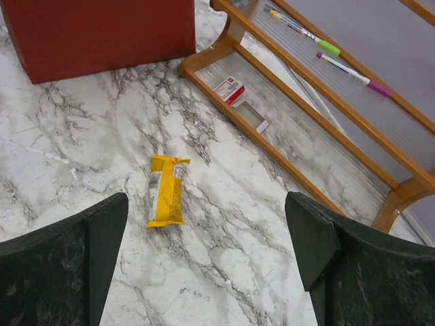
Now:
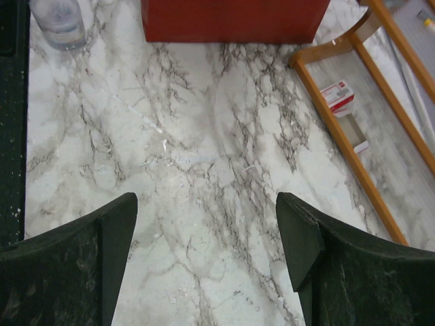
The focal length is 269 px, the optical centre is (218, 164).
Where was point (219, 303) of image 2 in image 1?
[167, 306]
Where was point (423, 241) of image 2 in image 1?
[340, 191]
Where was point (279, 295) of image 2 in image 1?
[225, 279]
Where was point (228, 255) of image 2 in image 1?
[164, 258]
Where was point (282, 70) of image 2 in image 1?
[175, 81]
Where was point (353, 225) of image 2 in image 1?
[276, 195]
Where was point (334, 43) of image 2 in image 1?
[213, 48]
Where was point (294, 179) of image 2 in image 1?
[211, 170]
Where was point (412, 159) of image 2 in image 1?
[310, 126]
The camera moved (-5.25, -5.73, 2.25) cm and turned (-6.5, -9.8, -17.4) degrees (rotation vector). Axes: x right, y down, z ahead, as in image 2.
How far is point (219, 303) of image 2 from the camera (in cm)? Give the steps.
Match in image 1: (167, 306)
Lens distortion: small
Corrected for the turn = (167, 306) rotated by (6.5, 9.8, 17.4) degrees = (182, 253)
Parallax in y = 253 - 303 = -50 px
Pixels from centre = 253 - 164 = 89 px
Depth = (focal length × move down - pixels from centre × move ahead) / parallax = (269 × (-5.73) - 89 × 2.25) / (-50) = (-1541.37 - 200.25) / (-50) = -1741.62 / (-50) = 34.8 cm
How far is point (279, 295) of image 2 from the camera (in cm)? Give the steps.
Match in image 1: (225, 279)
Lens distortion: small
Corrected for the turn = (225, 279) rotated by (6.5, 9.8, 17.4) degrees = (240, 249)
Parallax in y = 249 - 295 = -46 px
Pixels from centre = 249 - 164 = 85 px
Depth = (focal length × move down - pixels from centre × move ahead) / parallax = (269 × (-5.73) - 85 × 2.25) / (-46) = (-1541.37 - 191.25) / (-46) = -1732.62 / (-46) = 37.7 cm
